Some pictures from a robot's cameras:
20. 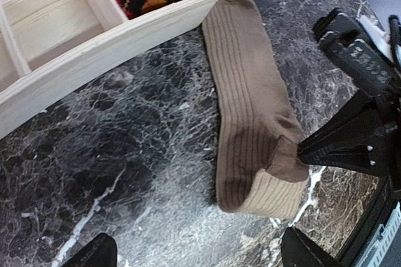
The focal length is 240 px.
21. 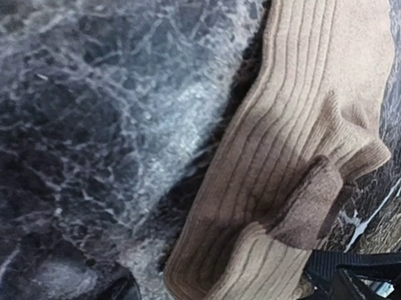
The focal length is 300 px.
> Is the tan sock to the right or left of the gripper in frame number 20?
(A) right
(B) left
A
